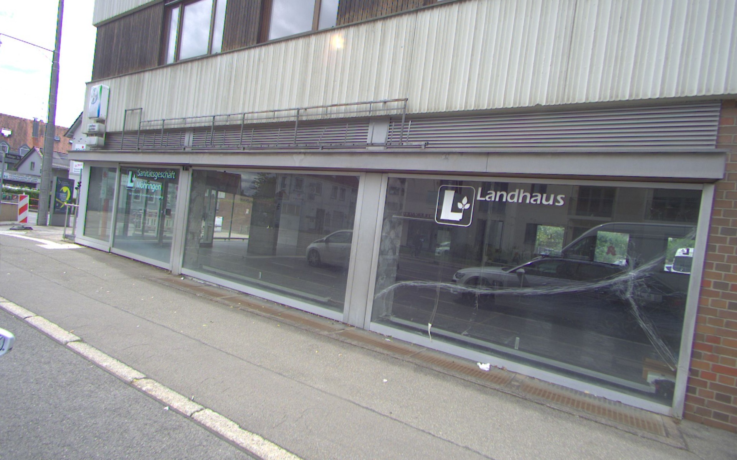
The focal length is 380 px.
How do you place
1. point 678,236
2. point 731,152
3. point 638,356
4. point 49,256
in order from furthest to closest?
point 678,236 → point 49,256 → point 638,356 → point 731,152

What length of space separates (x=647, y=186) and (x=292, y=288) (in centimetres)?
575

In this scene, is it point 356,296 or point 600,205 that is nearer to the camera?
point 356,296

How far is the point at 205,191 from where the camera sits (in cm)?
844

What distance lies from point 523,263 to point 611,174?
647cm

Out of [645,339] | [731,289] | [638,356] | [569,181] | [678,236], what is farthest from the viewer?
[678,236]

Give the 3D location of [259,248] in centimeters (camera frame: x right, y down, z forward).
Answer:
(-390, 28, 1333)

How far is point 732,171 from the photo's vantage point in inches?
138

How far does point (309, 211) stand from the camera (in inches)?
505

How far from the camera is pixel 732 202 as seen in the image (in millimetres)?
3551

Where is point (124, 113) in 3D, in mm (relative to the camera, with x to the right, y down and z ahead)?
(-6202, -3089, 9577)

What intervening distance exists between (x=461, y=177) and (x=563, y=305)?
723 centimetres

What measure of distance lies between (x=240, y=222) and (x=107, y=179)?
1757 cm

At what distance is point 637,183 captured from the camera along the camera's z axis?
13.0ft

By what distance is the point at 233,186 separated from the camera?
57.7 ft

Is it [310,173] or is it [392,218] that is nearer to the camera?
[392,218]

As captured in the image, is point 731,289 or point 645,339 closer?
point 731,289

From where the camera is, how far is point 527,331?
642 cm

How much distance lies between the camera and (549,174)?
4.07 meters

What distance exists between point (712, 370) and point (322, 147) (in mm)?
5294

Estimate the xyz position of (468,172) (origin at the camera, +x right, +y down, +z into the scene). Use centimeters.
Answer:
(120, -80, 463)

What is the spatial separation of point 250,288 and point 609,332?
6869 millimetres

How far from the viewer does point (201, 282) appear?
7761 millimetres
